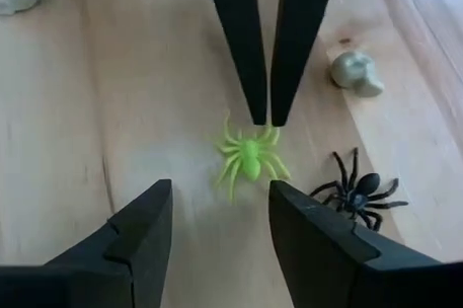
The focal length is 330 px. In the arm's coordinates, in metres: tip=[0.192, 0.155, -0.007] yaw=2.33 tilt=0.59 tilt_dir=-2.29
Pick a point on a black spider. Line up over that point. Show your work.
Black spider: pixel (359, 190)
Spot straight below the gripper: (227, 200)
Error right in the image ≈ 0.045 m
Error up in the image ≈ 0.003 m
Image right, in the arm's axes = (cos(yaw), sin(yaw)) = (cos(2.33), sin(2.33)) = (-0.688, 0.725)
Image up, in the arm's axes = (-sin(yaw), cos(yaw)) = (-0.725, -0.688)
Move = error right * image right + error up * image up = 0.045 * (-0.688, 0.725) + 0.003 * (-0.725, -0.688) = (-0.033, 0.031) m
Target = tip + move = (0.192, 0.155) + (-0.033, 0.031) = (0.159, 0.186) m
Distance to move = sqrt((-0.033)^2 + 0.031^2) = 0.045 m
Already lined up (within 0.02 m)? 0.045 >= 0.02, so no
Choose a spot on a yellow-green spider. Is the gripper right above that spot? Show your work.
Yellow-green spider: pixel (248, 157)
Spot straight below the gripper: (227, 200)
Error right in the image ≈ 0.008 m
Error up in the image ≈ 0.016 m
Image right, in the arm's axes = (cos(yaw), sin(yaw)) = (cos(2.33), sin(2.33)) = (-0.688, 0.725)
Image up, in the arm's axes = (-sin(yaw), cos(yaw)) = (-0.725, -0.688)
Move = error right * image right + error up * image up = 0.008 * (-0.688, 0.725) + 0.016 * (-0.725, -0.688) = (-0.017, -0.005) m
Target = tip + move = (0.192, 0.155) + (-0.017, -0.005) = (0.175, 0.150) m
Distance to move = sqrt((-0.017)^2 + (-0.005)^2) = 0.018 m
Lined up (within 0.02 m)? 0.018 < 0.02, so yes
